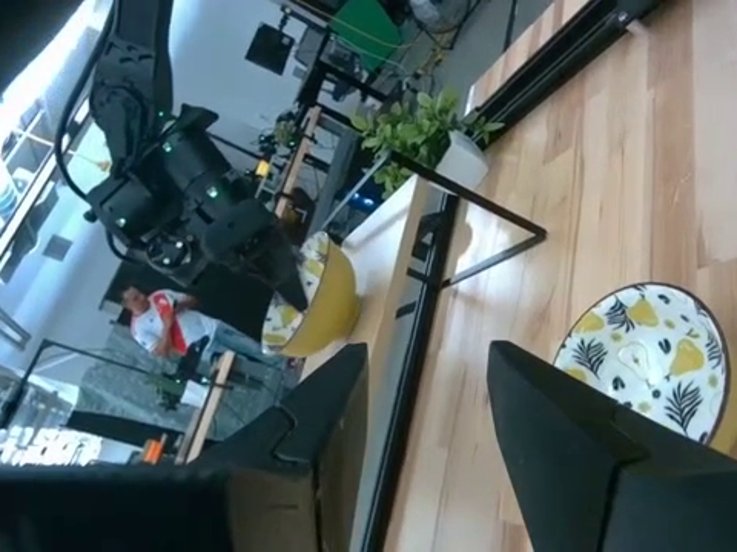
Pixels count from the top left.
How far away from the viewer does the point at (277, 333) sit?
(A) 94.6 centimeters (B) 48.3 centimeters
B
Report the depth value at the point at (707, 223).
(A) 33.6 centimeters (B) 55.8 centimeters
A
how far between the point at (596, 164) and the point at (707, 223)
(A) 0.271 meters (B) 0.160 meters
B
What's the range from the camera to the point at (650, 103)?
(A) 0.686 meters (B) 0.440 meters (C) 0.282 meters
B
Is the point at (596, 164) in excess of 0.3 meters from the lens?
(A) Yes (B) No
A
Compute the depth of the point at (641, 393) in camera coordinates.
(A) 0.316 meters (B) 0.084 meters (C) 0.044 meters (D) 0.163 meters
A
